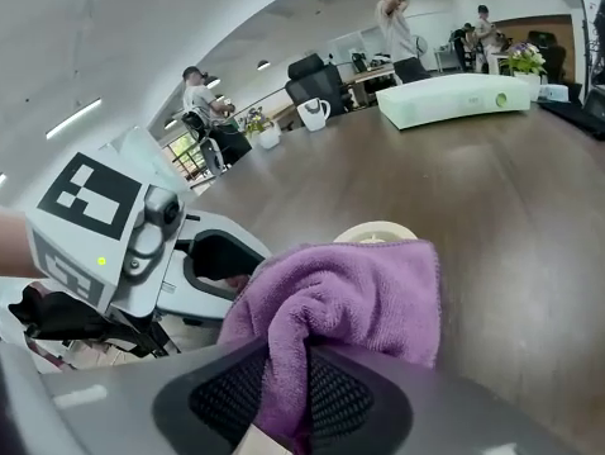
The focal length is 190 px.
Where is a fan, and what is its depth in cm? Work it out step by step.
Position in the image: (379, 232)
Endpoints: (343, 231), (413, 231)
Apparent size = 413 − 343 = 70 px
True size ≈ 5.3 cm
Distance = focal length × true size / apparent size = 190 × 5.3 / 70 = 14.4 cm
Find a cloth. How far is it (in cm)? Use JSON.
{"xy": [352, 297], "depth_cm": 9.9}
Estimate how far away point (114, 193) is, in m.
0.09
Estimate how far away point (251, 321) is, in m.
0.11
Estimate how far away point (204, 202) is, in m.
0.58
